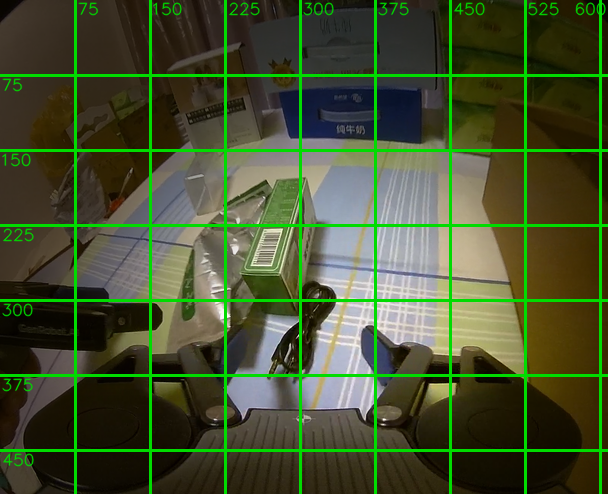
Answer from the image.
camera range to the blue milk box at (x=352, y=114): 389 mm
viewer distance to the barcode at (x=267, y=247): 204 mm
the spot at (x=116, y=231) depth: 371 mm
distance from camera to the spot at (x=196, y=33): 1048 mm
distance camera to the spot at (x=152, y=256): 312 mm
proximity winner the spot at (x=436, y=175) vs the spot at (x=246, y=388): the spot at (x=246, y=388)
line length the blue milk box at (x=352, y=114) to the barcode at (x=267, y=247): 301 mm
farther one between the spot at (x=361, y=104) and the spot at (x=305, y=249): the spot at (x=361, y=104)
